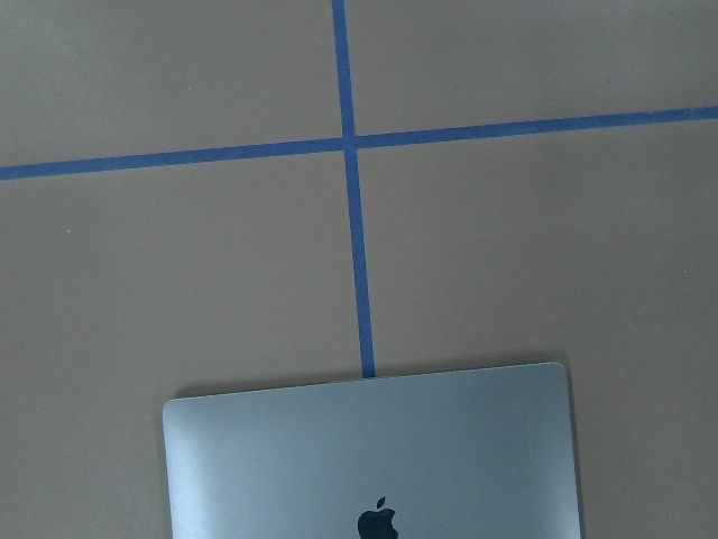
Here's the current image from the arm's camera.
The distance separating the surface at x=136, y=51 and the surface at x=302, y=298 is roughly 23 centimeters.
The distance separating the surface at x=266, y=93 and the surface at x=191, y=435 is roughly 26 centimeters.
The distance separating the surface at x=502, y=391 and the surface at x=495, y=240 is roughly 11 centimeters.
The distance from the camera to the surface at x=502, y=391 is 39 centimeters.
